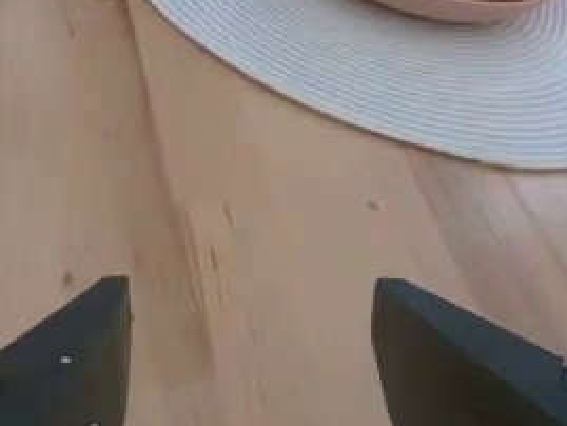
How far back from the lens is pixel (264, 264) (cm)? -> It's about 25.9 centimeters away.
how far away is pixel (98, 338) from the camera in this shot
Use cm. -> It's 7.9 centimeters away.
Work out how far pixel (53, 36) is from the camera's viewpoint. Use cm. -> 30.7 centimeters or so.
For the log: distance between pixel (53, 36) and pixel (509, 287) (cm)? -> approx 22.6 centimeters
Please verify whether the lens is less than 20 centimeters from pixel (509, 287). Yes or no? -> no
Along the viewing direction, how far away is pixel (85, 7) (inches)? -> It's roughly 12.9 inches from the lens.
